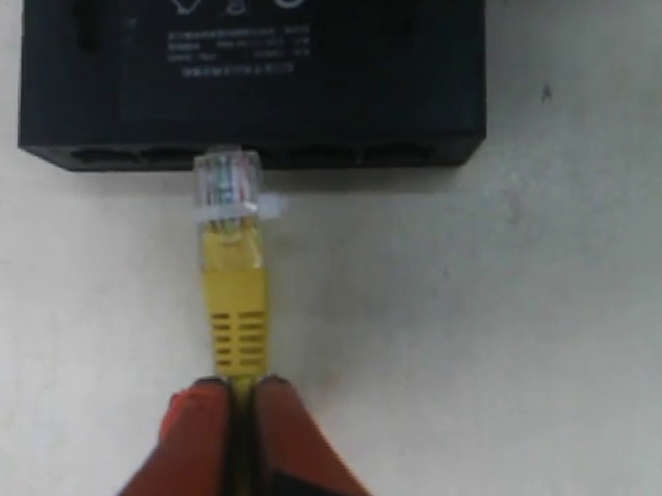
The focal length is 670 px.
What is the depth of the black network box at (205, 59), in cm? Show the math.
Actual size ≈ 7.8 cm
Edges: (24, 59), (484, 59)
Size in pixels = 484 - 24 = 460 px
Depth = focal length · actual size / size in pixels = 670 · 7.8 / 460 = 11.4 cm
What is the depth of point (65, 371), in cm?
14.1
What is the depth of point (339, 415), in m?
0.131
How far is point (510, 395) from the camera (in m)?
0.126
